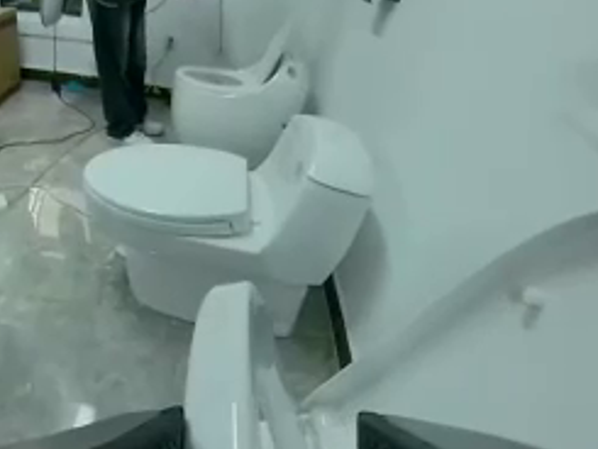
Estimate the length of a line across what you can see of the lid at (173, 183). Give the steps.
Actual size ≈ 41.3 cm
Edge pixels: (86, 183), (247, 183)
Apparent size = 247 − 86 = 161 px
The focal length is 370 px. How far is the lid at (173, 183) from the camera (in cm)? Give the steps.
Depth = focal length × actual size / apparent size = 370 × 41.3 / 161 = 94.9 cm
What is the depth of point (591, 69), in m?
0.424
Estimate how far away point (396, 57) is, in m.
1.073
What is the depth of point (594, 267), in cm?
25.5
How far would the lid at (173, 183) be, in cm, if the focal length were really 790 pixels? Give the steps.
Depth = focal length × actual size / apparent size = 790 × 41.3 / 161 = 202.7 cm
